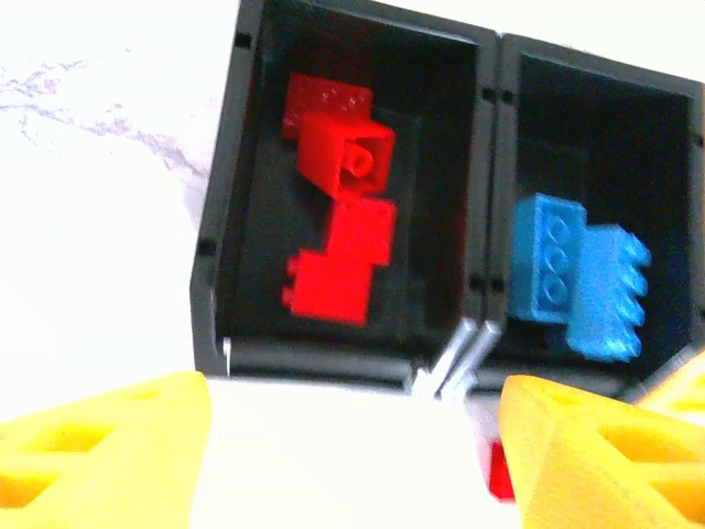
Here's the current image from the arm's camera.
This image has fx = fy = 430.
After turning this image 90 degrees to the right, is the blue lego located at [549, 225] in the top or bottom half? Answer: bottom
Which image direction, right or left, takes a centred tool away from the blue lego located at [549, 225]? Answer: left
